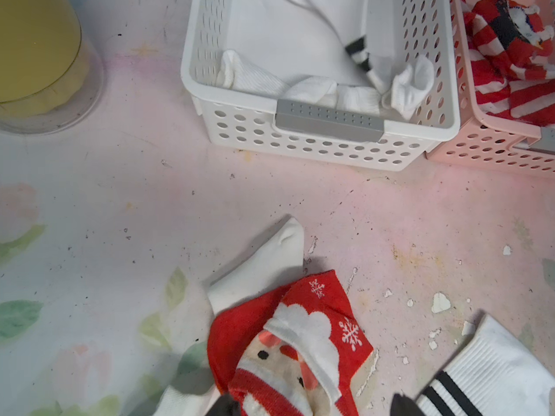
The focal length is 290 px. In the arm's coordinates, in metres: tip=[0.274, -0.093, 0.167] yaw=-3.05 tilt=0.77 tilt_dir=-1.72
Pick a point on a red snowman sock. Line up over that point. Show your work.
Red snowman sock: at (297, 360)
Where the gripper would land: (277, 356)
Error right in the picture ≈ 0.014 m
Error up in the picture ≈ -0.002 m
Picture right, in the arm's axes = (cos(yaw), sin(yaw)) = (cos(-3.05), sin(-3.05)) = (-0.996, -0.091)
Picture up, in the arm's axes = (-sin(yaw), cos(yaw)) = (0.091, -0.996)
Move = error right × picture right + error up × picture up = 0.014 × (-0.996, -0.091) + (-0.002) × (0.091, -0.996) = (-0.014, 0.001) m
Goal = tip + move = (0.274, -0.093) + (-0.014, 0.001) = (0.260, -0.092) m
Length of the move = √((-0.014)² + 0.001²) = 0.014 m
Lined up already (within 0.02 m)? 0.014 < 0.02, so yes
